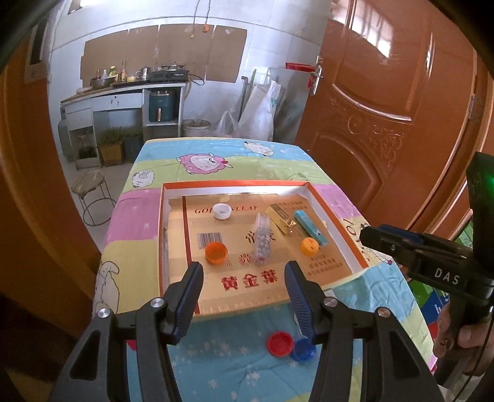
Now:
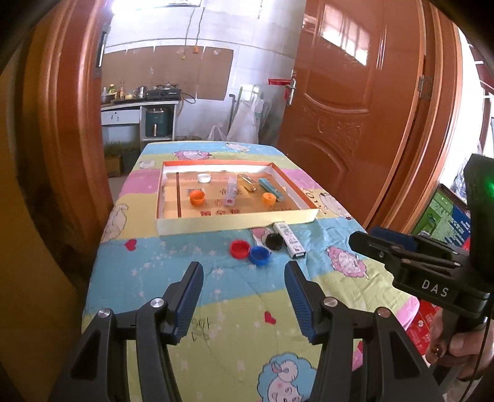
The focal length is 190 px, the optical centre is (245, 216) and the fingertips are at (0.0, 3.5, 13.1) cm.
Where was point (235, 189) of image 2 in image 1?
[269, 239]
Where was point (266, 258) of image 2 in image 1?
[310, 351]
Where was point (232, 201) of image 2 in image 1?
[266, 259]
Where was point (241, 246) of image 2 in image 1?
[281, 339]
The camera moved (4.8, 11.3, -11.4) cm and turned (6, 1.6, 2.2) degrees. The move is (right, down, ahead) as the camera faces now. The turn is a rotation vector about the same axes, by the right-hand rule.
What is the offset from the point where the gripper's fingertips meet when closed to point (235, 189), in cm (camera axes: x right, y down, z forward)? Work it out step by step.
In image 1: (269, 239)
Lens distortion: small
Corrected for the turn = (269, 239) rotated by (-6, -1.6, -2.2) degrees = (265, 259)
Shift in y = 259 - 189 = 70 px
Pixels from centre = 259 - 216 = 43 px
Depth = (focal length · move down - pixels from centre · move ahead) / shift = (190 · 11.3 - 43 · (-11.4)) / 70 = (2147 - (-490.2)) / 70 = 2637.2 / 70 = 37.7 cm
Right of the camera = (x - centre x) · depth / focal length = (235 - 245) · 37.7 / 190 = -2.0 cm
Down from the camera = (y - centre y) · depth / focal length = (189 - 216) · 37.7 / 190 = -5.4 cm
From the fingertips = (right, down, depth) - fingertips = (-2.0, -5.4, 37.7) - (0.0, 3.5, 13.1) = (-2.0, -8.9, 24.6) cm
Would the fingertips close on that exact spot? no
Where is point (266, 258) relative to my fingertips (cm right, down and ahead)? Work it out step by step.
In image 1: (310, 351)
Lens distortion: too large to triangulate
Estimated depth ≈ 26.8 cm
Right of the camera ≈ 3.1 cm
Down from the camera ≈ 6.2 cm
From the fingertips = (right, down, depth) - fingertips = (3.1, 6.2, 26.8) - (0.0, 3.5, 13.1) = (3.1, 2.7, 13.7) cm
Would the fingertips close on that exact spot? no
